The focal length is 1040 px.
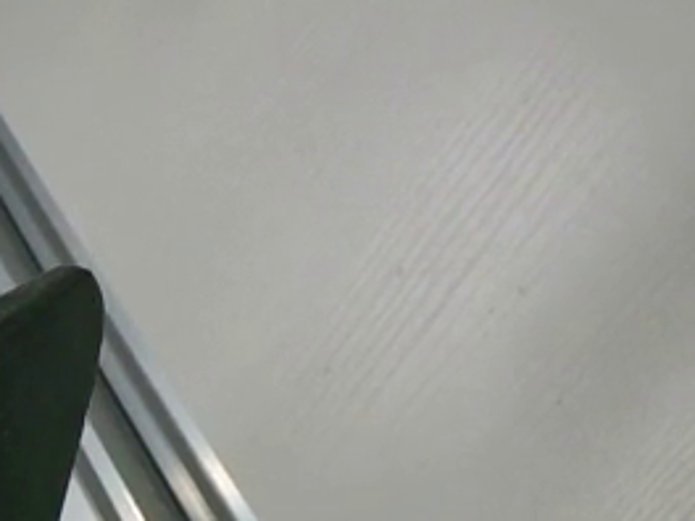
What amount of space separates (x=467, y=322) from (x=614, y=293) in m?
0.054

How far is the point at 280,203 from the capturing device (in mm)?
413

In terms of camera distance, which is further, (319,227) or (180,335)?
(180,335)

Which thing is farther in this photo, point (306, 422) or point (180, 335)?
point (180, 335)

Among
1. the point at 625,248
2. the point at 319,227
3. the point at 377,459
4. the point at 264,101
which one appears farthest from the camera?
the point at 264,101

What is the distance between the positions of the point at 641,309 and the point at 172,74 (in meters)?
0.249

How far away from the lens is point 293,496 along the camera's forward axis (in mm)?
380

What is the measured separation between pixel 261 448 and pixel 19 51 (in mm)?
271

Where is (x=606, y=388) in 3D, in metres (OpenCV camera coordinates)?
(0.080, 0.039, 0.317)

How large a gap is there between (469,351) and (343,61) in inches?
5.19

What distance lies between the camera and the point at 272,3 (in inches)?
17.30

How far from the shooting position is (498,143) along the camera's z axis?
1.174ft

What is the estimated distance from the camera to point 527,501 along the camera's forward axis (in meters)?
0.326

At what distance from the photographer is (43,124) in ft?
1.694

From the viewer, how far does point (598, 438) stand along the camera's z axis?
316 millimetres

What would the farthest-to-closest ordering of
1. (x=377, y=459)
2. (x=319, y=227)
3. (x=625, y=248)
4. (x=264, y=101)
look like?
(x=264, y=101)
(x=319, y=227)
(x=377, y=459)
(x=625, y=248)

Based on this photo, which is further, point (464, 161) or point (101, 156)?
point (101, 156)

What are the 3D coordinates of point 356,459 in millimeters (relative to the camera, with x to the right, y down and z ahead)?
(4, 68, 367)

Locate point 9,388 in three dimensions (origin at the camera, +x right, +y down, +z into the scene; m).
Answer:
(-0.038, 0.014, 0.122)

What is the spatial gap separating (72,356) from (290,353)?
0.828ft

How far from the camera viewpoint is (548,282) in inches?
13.22

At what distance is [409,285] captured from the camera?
36.8cm

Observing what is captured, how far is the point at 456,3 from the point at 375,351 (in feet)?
0.434
